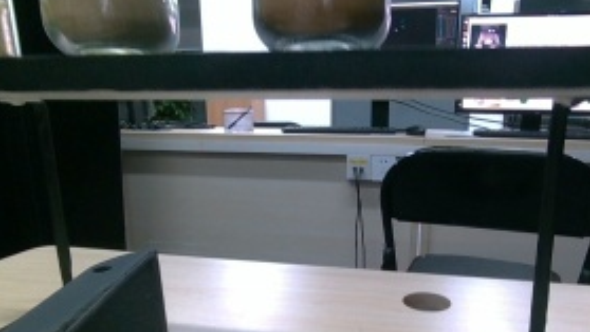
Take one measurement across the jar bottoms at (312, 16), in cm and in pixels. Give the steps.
True size: about 5.7 cm
Edge pixels: (252, 16), (390, 16)
Apparent size = 390 - 252 = 138 px
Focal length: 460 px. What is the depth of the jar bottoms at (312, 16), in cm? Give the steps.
Depth = focal length * true size / apparent size = 460 * 5.7 / 138 = 19.0 cm
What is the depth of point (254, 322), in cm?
43.1
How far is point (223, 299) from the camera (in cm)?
48.1
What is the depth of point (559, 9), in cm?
398.5
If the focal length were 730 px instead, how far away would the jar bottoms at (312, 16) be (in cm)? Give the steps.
Depth = focal length * true size / apparent size = 730 * 5.7 / 138 = 30.2 cm
